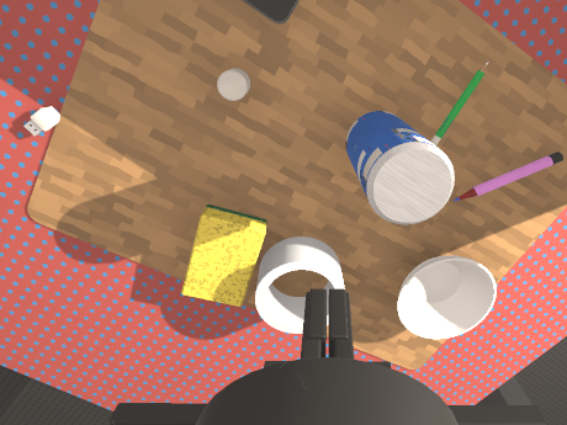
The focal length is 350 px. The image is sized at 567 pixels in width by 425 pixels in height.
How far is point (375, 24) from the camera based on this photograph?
30.1cm

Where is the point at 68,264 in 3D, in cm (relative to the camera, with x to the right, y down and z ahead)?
(-23.7, 5.5, 43.3)

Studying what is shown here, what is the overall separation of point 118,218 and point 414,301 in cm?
35.8

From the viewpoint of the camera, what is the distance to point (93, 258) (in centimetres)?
42.9

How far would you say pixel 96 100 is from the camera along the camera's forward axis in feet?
1.13

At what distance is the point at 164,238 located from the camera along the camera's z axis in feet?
1.35

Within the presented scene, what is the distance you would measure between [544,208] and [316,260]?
0.913 ft

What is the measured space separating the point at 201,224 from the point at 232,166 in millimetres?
66

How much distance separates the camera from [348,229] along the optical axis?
1.316 ft

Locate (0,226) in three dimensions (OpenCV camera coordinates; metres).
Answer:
(-0.293, 0.011, 0.412)

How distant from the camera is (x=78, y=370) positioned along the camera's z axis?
509 millimetres

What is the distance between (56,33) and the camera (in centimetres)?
32.1

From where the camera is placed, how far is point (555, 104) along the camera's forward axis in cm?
32.5
